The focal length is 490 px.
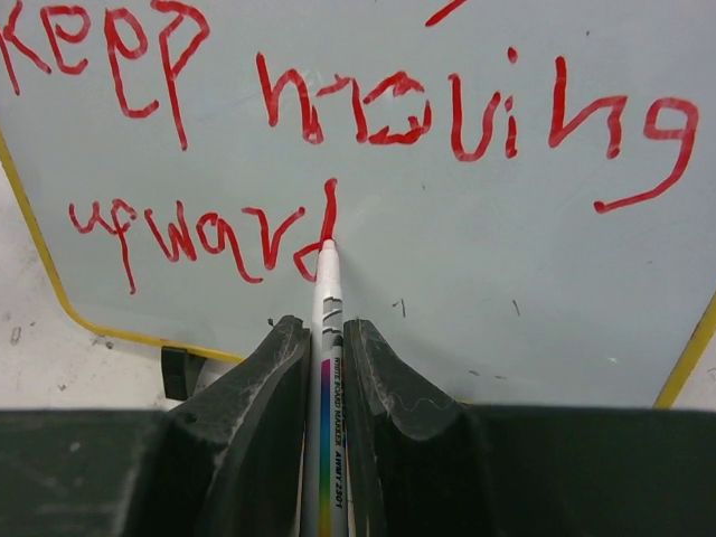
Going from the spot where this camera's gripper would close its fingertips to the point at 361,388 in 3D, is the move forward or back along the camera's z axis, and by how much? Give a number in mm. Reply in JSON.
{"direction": "back", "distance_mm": 61}

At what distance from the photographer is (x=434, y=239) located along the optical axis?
0.18 m

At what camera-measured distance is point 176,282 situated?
0.756 ft

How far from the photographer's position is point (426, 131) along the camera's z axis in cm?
16.2

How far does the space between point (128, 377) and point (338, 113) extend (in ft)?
0.66

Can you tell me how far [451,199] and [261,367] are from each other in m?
0.10

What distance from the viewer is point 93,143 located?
0.646ft

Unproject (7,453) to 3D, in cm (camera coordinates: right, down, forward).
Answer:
(-2.2, 1.1, 2.9)

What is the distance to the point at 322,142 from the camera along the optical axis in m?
0.17

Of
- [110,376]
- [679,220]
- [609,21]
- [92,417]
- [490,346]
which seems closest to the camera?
[92,417]

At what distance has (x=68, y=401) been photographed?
26.7cm

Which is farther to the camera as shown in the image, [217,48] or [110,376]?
[110,376]

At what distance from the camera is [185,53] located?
0.17 metres

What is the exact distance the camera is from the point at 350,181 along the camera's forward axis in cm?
17.9

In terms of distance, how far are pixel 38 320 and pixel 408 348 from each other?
0.768ft

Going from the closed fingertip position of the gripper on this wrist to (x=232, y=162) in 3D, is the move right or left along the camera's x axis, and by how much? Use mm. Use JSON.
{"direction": "left", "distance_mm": 39}

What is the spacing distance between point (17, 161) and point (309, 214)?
0.14m

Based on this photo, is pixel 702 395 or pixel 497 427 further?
pixel 702 395

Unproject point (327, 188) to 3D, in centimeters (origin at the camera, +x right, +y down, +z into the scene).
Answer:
(-1.2, -3.0, 18.3)

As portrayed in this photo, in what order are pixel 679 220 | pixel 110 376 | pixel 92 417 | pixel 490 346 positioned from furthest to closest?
pixel 110 376 > pixel 490 346 > pixel 679 220 > pixel 92 417

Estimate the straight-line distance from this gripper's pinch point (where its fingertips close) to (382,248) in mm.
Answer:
54

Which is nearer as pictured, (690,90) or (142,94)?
(690,90)

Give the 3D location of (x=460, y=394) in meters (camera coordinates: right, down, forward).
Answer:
(0.047, 0.058, 0.226)

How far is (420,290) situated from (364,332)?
0.08m

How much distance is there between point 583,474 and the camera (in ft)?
0.10

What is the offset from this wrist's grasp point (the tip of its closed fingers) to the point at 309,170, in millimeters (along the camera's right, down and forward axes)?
(-8, -55, 31)

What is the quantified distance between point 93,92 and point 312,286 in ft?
0.38
